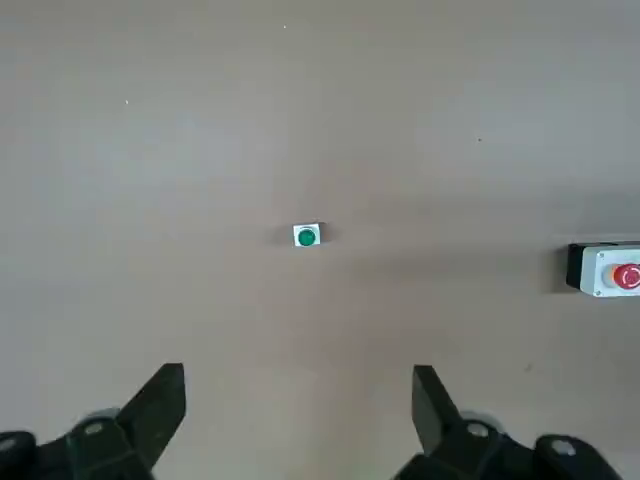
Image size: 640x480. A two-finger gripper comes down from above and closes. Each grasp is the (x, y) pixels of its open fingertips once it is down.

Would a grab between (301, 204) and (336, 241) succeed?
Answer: No

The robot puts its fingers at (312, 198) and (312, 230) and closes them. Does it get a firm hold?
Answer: No

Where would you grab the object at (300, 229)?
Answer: [[306, 217], [306, 249]]

